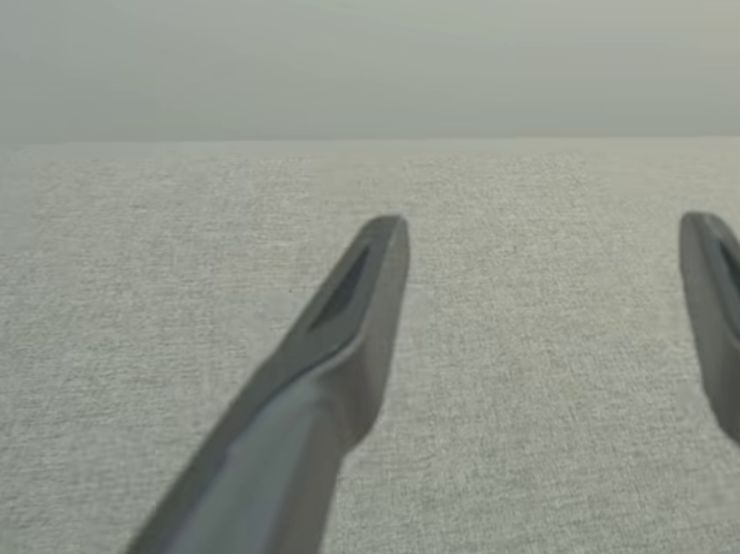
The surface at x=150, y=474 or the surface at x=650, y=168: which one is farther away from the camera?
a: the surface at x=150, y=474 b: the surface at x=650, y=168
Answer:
b
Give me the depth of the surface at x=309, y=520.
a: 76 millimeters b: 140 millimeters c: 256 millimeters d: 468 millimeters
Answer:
a
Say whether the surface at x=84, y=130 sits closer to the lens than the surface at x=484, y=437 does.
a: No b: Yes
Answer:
a
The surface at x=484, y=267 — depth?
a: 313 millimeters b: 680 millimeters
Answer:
a
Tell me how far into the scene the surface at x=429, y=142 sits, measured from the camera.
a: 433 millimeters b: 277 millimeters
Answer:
a
